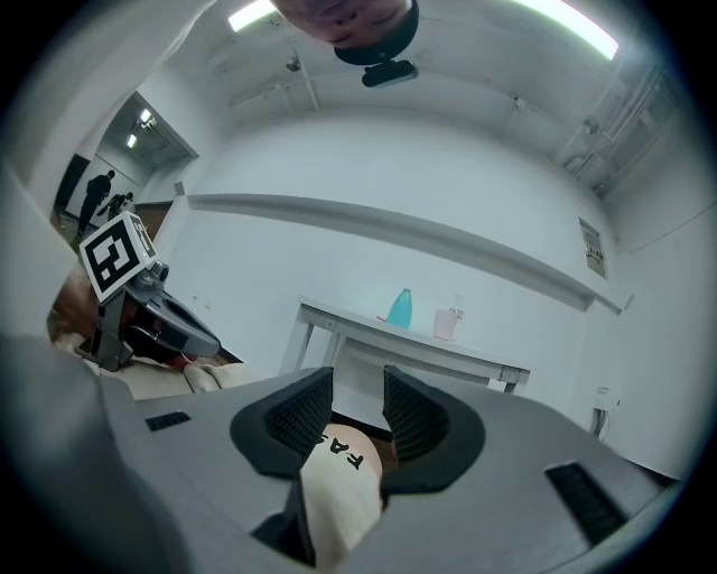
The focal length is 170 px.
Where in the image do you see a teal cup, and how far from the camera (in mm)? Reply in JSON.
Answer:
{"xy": [400, 309], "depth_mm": 568}

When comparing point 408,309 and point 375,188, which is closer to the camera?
point 408,309

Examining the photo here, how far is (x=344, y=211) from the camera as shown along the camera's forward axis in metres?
1.302

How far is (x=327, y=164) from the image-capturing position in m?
1.325

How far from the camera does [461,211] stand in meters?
1.037

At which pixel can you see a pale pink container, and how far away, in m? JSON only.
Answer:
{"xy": [448, 324], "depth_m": 0.527}

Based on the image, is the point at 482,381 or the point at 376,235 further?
the point at 376,235

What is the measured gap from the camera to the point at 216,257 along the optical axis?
1530 mm

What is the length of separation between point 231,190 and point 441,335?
235.8 centimetres

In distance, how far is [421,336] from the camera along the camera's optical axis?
0.443 metres

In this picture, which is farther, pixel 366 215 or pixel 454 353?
pixel 366 215

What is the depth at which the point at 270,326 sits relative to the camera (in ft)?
4.057

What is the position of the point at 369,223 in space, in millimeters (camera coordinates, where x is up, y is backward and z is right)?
(481, -1301, 101)

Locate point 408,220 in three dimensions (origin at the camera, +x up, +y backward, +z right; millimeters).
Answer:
(457, -1143, 374)

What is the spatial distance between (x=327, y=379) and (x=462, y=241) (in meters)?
1.336

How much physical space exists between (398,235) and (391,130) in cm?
117.1

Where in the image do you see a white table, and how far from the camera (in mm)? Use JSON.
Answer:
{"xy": [335, 326], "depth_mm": 510}

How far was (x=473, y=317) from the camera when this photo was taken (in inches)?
39.66

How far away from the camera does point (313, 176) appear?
131.6 centimetres

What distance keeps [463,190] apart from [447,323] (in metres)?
1.140
